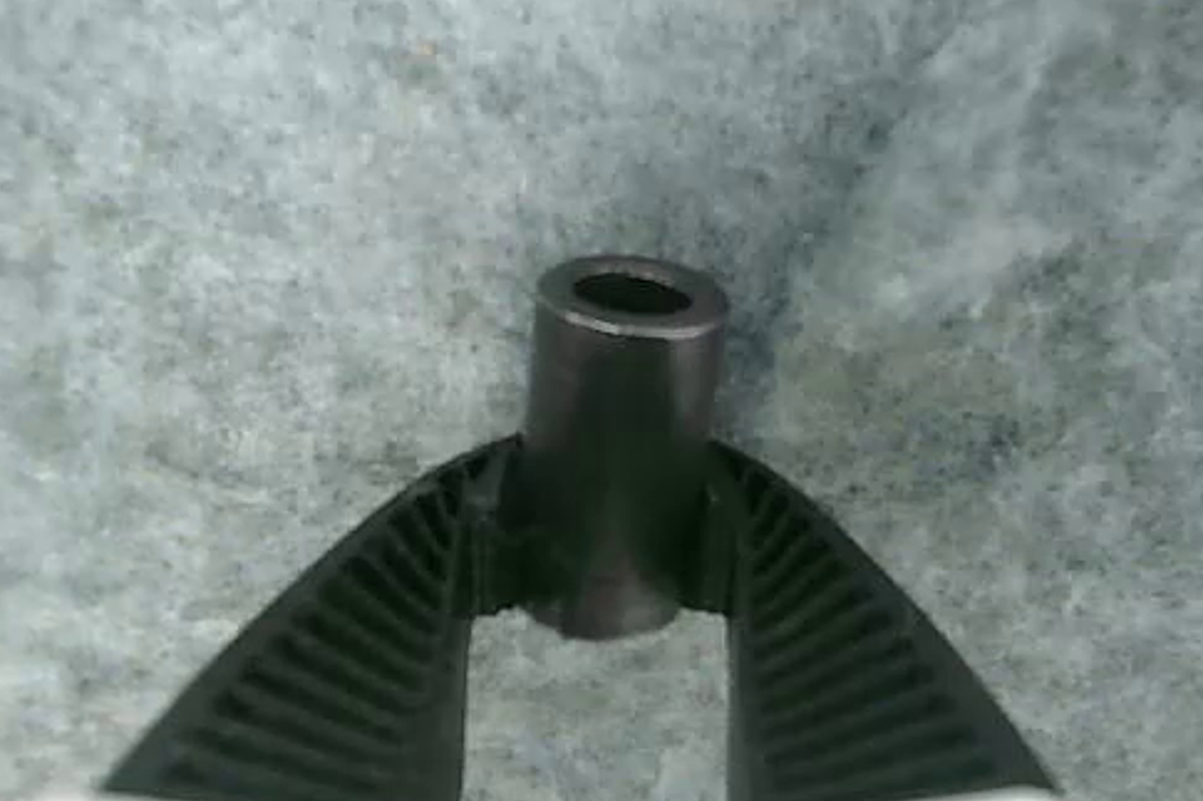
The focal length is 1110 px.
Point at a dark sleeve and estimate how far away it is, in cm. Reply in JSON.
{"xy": [633, 353], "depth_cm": 9.9}
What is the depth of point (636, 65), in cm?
11.7
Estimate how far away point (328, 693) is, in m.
0.086
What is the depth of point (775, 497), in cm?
11.1
